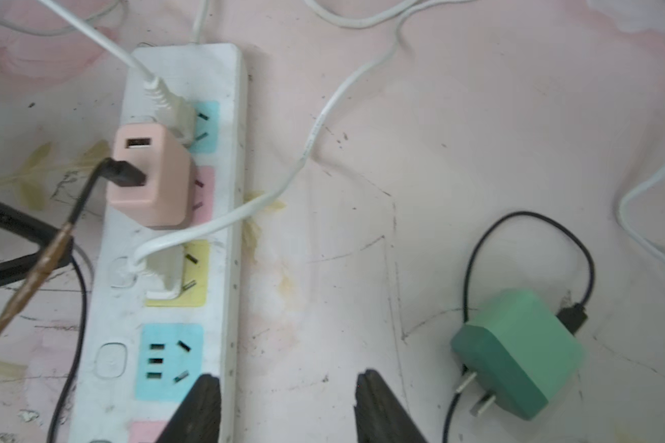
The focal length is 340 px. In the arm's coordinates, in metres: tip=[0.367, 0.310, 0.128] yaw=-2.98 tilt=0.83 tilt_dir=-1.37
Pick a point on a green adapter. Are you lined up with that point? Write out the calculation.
Green adapter: pixel (520, 354)
Going straight down, the gripper lands at: (292, 364)
Offset right in the image: about 0.111 m
Offset up in the image: about 0.007 m
Image right, in the arm's axes = (cos(yaw), sin(yaw)) = (cos(-2.98), sin(-2.98)) = (-0.987, -0.161)
Image up, in the arm's axes = (-sin(yaw), cos(yaw)) = (0.161, -0.987)
Move = offset right * image right + offset up * image up = 0.111 * (-0.987, -0.161) + 0.007 * (0.161, -0.987) = (-0.108, -0.025) m
Target = tip + move = (0.367, 0.310) + (-0.108, -0.025) = (0.259, 0.285) m
Distance to move = sqrt((-0.108)^2 + (-0.025)^2) = 0.111 m
Lined up (within 0.02 m)? 0.111 >= 0.02, so no
